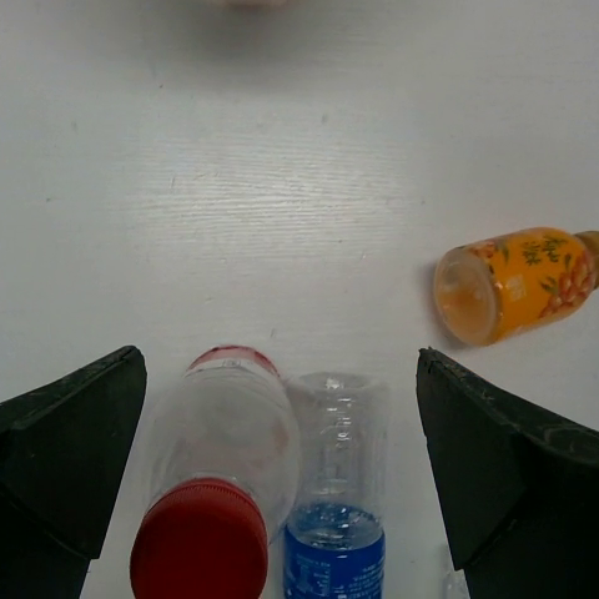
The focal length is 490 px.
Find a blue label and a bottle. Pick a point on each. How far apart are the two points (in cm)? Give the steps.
Blue label: pixel (315, 573), depth: about 28.1 cm
Bottle: pixel (507, 286), depth: about 27.4 cm
Difference across the image: about 19.8 cm
Depth difference = 28.1 - 27.4 = 0.7 cm
Straight-line distance = sqrt(difference across the image^2 + depth difference^2) = sqrt(19.8^2 + 0.7^2) = 19.8 cm
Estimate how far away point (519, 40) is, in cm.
34.9
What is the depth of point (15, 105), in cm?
31.7
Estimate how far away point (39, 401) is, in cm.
9.8
